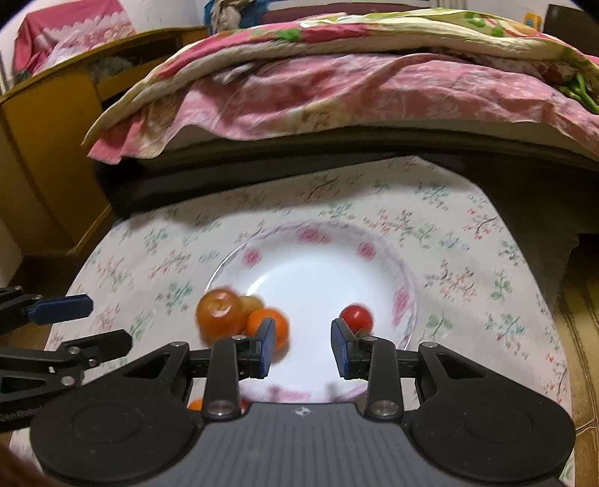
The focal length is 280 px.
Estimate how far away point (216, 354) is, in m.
0.085
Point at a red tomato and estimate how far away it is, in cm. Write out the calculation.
Position in the image: (358, 318)
Edges: (347, 306), (369, 332)
Apparent size = sqrt((369 - 347)^2 + (332 - 306)^2) = 34 px
Real size: about 2.7 cm
Depth = focal length * real size / apparent size = 280 * 2.7 / 34 = 22.2 cm
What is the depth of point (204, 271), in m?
0.306
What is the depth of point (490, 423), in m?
0.042
